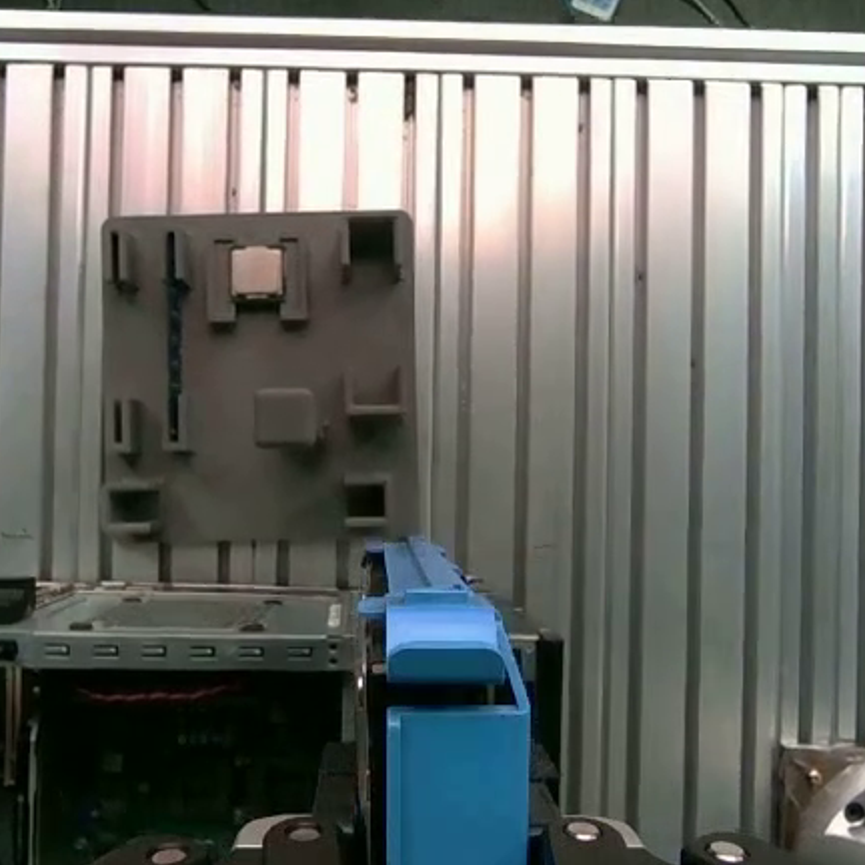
> Width across the grey parts tray at pixel (255, 329), please.
20.5cm
> Please report the distance between the lens and the grey parts tray at pixel (255, 329).
53.0cm
